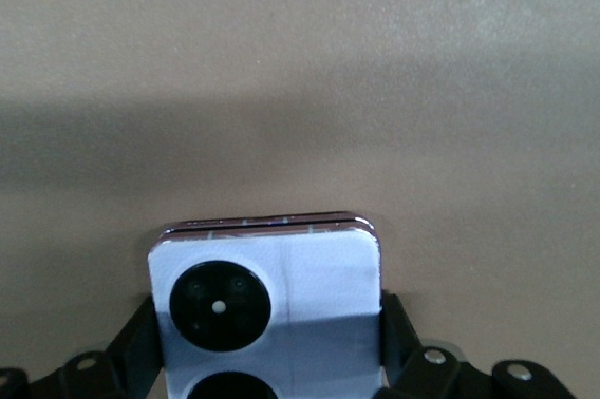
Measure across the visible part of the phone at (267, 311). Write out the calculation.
Actual span ≈ 7.1 cm
Edges: (156, 313), (380, 310)
Apparent span = sqrt((380 - 156)^2 + (313 - 310)^2) = 224 px
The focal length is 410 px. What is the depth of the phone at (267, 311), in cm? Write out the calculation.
Distance from the camera = focal length * actual span / apparent span = 410 * 7.1 / 224 = 13.0 cm
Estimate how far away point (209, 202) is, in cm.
13.6
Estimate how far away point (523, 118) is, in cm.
13.4
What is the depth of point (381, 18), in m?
0.127
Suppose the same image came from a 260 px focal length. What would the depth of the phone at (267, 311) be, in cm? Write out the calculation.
Distance from the camera = focal length * actual span / apparent span = 260 * 7.1 / 224 = 8.2 cm
